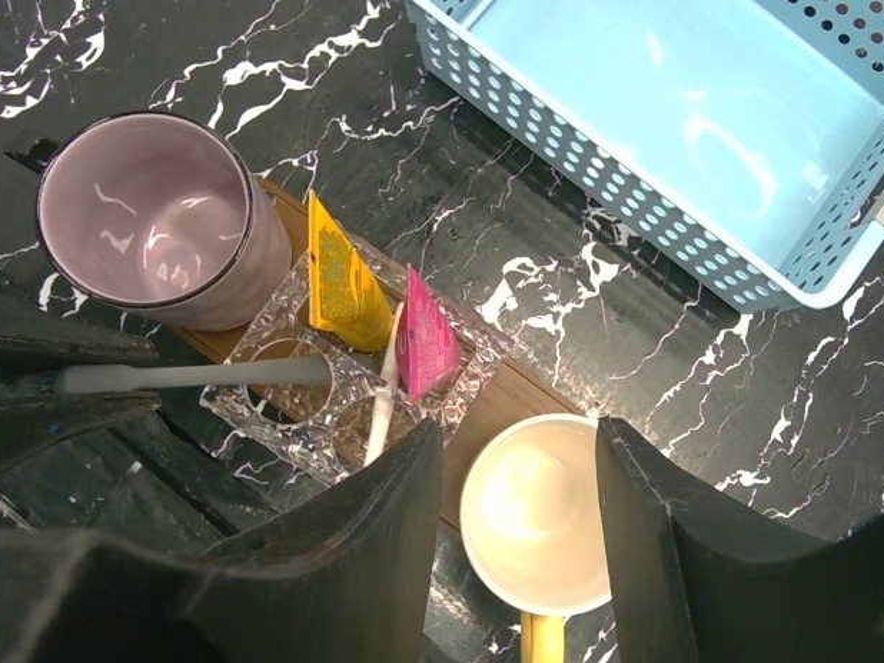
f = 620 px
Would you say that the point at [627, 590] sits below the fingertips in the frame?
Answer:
Yes.
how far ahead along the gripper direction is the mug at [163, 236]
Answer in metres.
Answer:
It's 0.187 metres.
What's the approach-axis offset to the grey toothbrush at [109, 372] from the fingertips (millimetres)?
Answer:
It's 28 millimetres.
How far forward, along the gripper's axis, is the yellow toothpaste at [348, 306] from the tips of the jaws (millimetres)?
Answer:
Close to 80 millimetres.
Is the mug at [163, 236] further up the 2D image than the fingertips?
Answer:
Yes.
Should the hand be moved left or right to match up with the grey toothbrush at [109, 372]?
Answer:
Left, judging by the image.
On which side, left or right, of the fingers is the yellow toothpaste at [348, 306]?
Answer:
I'm going with left.
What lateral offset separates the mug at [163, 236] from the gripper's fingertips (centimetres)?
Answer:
About 19.7 centimetres left, I think.
